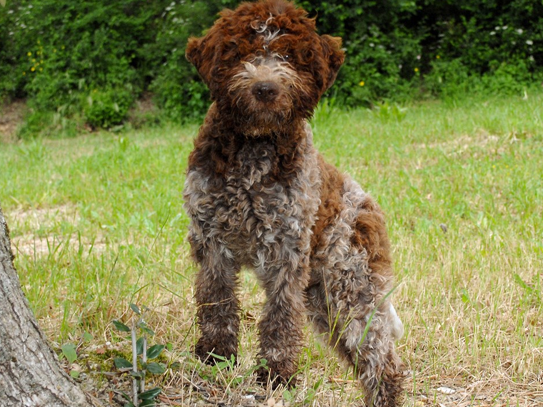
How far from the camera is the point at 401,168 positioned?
801 cm

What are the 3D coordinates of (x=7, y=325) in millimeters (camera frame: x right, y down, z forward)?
(-914, 422, 2407)

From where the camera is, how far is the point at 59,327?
12.0ft

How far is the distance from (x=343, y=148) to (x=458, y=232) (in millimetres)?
3523

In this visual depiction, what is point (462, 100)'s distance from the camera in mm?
13907

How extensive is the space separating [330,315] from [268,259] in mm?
510

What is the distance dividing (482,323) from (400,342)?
1.72 ft

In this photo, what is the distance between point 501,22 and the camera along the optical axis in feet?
51.9

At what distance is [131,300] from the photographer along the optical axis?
3.53 m

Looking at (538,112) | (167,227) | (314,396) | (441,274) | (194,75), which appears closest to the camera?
(314,396)

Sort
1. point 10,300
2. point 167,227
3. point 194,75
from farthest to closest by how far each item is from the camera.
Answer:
point 194,75, point 167,227, point 10,300

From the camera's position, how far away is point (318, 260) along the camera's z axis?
344cm

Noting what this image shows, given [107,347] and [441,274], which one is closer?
[107,347]

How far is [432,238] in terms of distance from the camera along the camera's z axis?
556 centimetres

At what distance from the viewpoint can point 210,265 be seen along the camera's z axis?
10.6ft

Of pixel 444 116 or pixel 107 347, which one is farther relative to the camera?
pixel 444 116

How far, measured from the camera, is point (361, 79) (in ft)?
48.5

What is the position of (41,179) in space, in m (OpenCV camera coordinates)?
(-2.83, -0.30, 8.52)

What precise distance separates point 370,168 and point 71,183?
348cm

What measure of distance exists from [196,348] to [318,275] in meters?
0.70

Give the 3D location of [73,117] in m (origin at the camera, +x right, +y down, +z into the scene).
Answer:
(-4.61, -2.00, 16.06)

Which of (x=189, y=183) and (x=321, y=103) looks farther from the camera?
(x=321, y=103)

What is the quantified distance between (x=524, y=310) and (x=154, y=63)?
13315 mm
